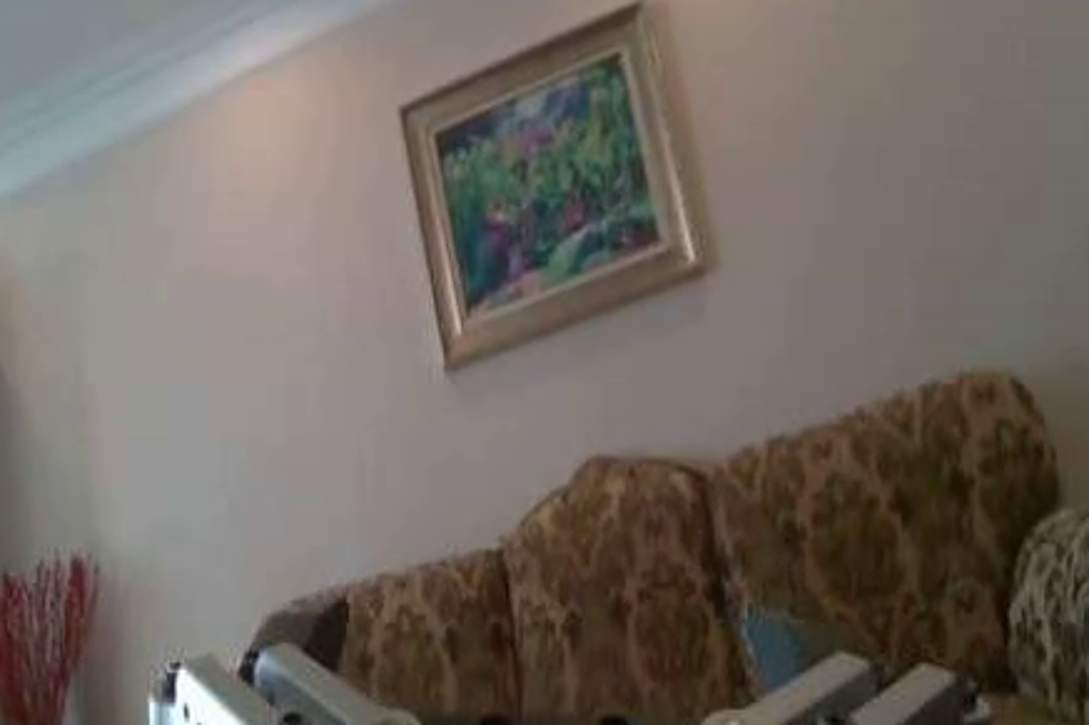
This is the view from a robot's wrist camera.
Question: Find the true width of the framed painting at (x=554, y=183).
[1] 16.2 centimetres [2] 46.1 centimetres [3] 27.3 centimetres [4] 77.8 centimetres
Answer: [4]

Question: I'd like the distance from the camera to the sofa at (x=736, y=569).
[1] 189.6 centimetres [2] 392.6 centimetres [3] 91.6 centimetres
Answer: [1]

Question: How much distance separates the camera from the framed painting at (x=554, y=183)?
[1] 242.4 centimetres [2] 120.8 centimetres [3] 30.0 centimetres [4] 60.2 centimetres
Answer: [1]

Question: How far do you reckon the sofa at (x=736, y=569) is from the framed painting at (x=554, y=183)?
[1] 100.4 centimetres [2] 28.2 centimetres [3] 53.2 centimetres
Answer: [1]

